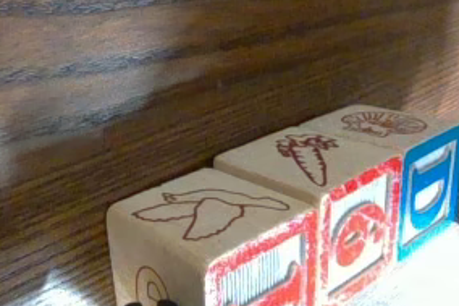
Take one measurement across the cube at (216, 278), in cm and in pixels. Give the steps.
Real size ≈ 4.1 cm
Opposite edges: (116, 288), (315, 269)
Size in the image = √((315 - 116)² + (288 - 269)²) = 200 px
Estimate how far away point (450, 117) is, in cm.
21.6
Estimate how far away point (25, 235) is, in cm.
9.8
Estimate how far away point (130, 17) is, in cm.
10.4
